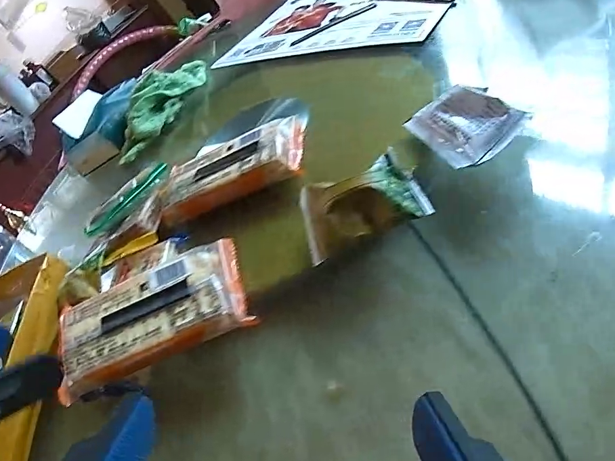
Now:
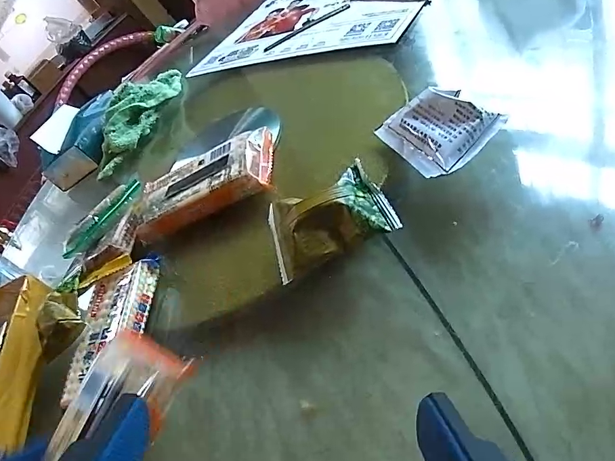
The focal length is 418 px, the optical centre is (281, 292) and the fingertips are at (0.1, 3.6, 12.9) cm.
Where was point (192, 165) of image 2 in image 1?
[220, 150]
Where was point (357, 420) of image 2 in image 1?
[386, 401]
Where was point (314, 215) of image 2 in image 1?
[348, 198]
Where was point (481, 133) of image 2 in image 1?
[509, 127]
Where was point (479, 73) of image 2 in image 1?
[503, 74]
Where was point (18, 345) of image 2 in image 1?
[36, 323]
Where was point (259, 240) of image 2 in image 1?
[289, 223]
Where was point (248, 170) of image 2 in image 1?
[278, 156]
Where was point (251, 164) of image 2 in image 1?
[281, 150]
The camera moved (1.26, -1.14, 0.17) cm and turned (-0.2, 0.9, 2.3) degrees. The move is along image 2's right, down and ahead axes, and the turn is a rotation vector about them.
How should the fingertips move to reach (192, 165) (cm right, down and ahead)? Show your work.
Same point in image 1: (220, 150)
Lens distortion: too large to triangulate
Depth by eye ≈ 30.6 cm
Right of the camera ≈ -6.9 cm
Down from the camera ≈ -9.8 cm
Offset = (right, down, depth) - fingertips = (-6.9, -9.8, 30.6) - (0.1, 3.6, 12.9) = (-7.0, -13.4, 17.7) cm
Between the fingers? no
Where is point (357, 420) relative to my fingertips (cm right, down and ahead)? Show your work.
Same point in image 1: (386, 401)
Lens distortion: small
Without the rotation = (386, 401) rotated by (0.2, -0.9, -2.3) degrees = (383, 395)
Parallax in x = 383 - 357 = 26 px
Pixels from centre = 383 - 281 = 102 px
Depth = (focal length · move right - pixels from centre · move ahead) / parallax = (418 · 1.26 - 102 · 0.17) / 26 = (526.68 - 17.34) / 26 = 509.34 / 26 = 19.6 cm
Right of the camera ≈ 3.8 cm
Down from the camera ≈ 6.3 cm
Offset = (right, down, depth) - fingertips = (3.8, 6.3, 19.6) - (0.1, 3.6, 12.9) = (3.7, 2.7, 6.7) cm
Between the fingers? no
